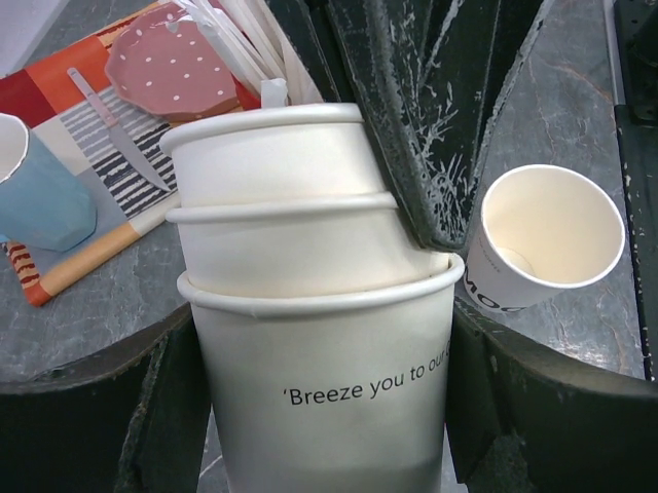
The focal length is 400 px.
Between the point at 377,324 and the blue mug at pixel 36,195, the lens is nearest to the point at 377,324.
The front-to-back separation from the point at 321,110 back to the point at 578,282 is 16.2 cm.
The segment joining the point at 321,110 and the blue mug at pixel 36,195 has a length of 33.1 cm.
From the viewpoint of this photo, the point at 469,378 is 10.5 cm away.
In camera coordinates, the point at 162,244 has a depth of 38.8 cm.
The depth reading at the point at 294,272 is 8.3 cm.
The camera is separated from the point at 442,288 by 9.6 cm.
